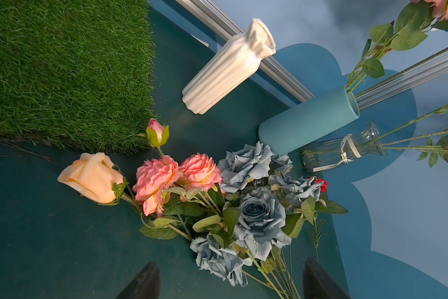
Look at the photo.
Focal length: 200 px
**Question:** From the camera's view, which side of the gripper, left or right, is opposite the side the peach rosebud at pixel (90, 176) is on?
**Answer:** right

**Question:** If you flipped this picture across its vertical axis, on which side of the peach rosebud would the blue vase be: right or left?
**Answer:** left

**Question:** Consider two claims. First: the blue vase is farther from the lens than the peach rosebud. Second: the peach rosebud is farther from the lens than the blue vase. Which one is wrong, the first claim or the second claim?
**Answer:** the second claim

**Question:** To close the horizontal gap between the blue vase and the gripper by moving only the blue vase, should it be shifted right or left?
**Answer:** left

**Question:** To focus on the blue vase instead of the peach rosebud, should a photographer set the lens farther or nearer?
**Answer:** farther

